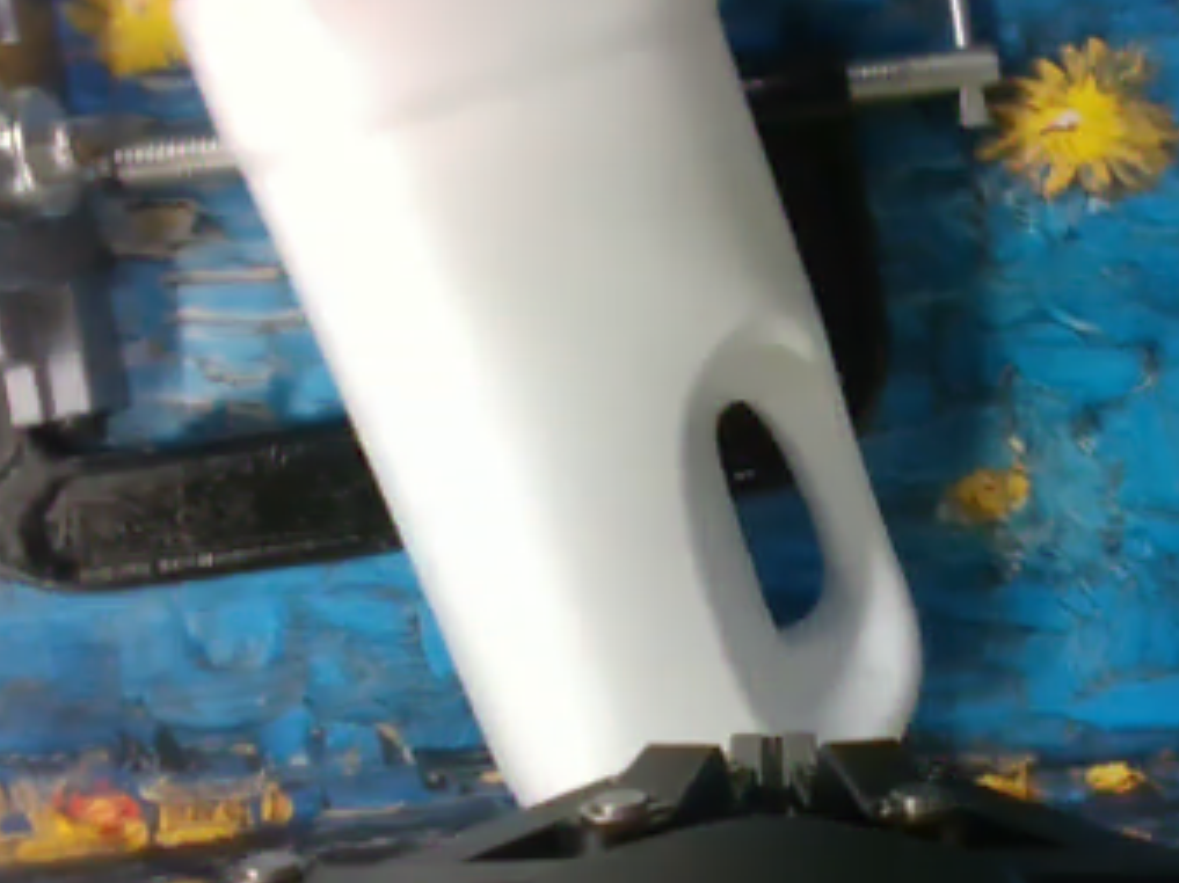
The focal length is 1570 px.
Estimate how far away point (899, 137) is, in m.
0.487
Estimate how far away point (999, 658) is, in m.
0.501
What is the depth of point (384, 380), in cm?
38.1
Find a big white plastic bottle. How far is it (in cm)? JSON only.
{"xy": [460, 53], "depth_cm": 35.5}
